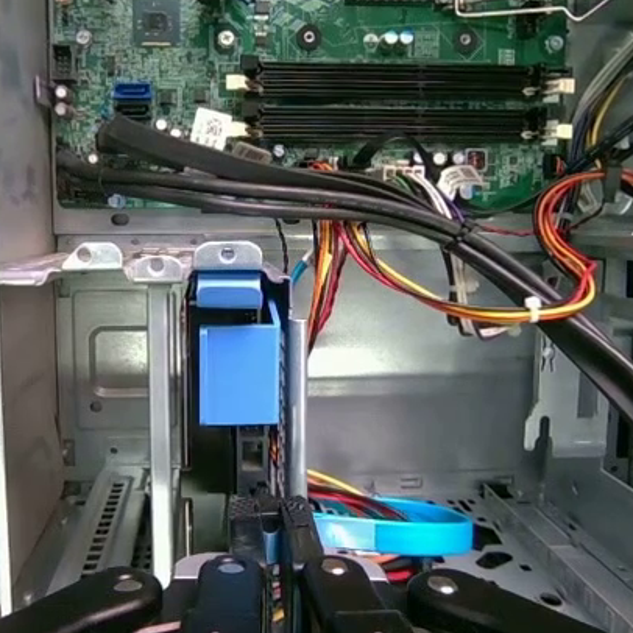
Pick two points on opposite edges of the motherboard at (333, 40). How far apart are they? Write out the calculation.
True span ≈ 24.3 cm
Opposite edges: (52, 15), (563, 62)
Apparent span = √((563 − 52)² + (62 − 15)²) = 513 px
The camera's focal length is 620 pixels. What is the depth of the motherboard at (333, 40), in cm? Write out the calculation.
Distance from the camera = focal length × true span ÷ apparent span = 620 × 24.3 ÷ 513 = 29.4 cm
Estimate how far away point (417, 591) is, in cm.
10.3
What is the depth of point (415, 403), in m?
0.326
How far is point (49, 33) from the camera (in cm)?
28.5
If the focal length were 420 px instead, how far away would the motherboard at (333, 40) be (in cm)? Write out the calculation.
Distance from the camera = focal length × true span ÷ apparent span = 420 × 24.3 ÷ 513 = 19.9 cm
